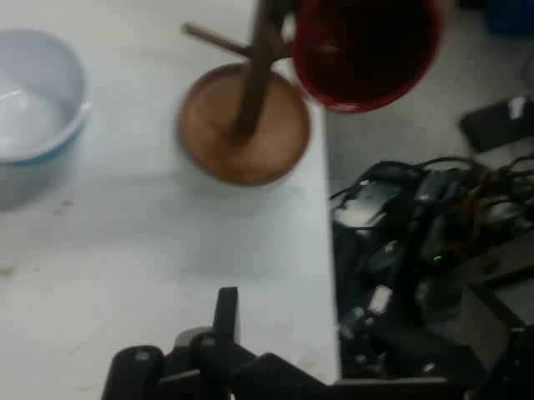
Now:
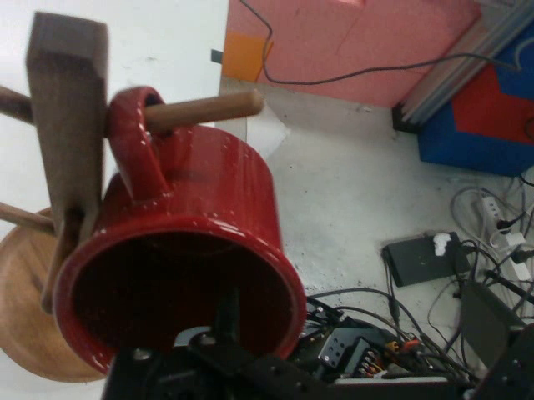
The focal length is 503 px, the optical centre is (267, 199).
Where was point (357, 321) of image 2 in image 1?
[446, 170]
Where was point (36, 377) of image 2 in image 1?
[226, 188]
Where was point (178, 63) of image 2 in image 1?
out of view
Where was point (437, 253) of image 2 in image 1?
[512, 117]
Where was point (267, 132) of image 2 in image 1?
hidden
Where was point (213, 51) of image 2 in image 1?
out of view
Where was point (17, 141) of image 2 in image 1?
[170, 31]
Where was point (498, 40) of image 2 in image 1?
out of view
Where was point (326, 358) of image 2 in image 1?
[422, 198]
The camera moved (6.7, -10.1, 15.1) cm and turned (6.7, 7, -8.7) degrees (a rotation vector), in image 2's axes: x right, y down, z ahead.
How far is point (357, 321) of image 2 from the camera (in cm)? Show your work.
In image 1: (446, 170)
Lens distortion: small
Without the rotation = (446, 170) rotated by (-6.7, -7, 8.7) degrees = (378, 251)
Parallax in y = 251 − 321 = -70 px
Pixels from centre = 251 − 199 = 52 px
Depth = (focal length × move down − pixels from centre × move ahead) / parallax = (503 × (-10.1) − 52 × 15.1) / (-70) = (-5080.3 − 785.2) / (-70) = -5865.5 / (-70) = 83.8 cm
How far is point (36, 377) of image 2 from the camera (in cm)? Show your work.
In image 1: (226, 188)
Lens distortion: small
Without the rotation = (226, 188) rotated by (-6.7, -7, 8.7) degrees = (161, 236)
Parallax in y = 236 − 377 = -141 px
Pixels from centre = 236 − 199 = 37 px
Depth = (focal length × move down − pixels from centre × move ahead) / parallax = (503 × (-10.1) − 37 × 15.1) / (-141) = (-5080.3 − 558.7) / (-141) = -5639 / (-141) = 40.0 cm
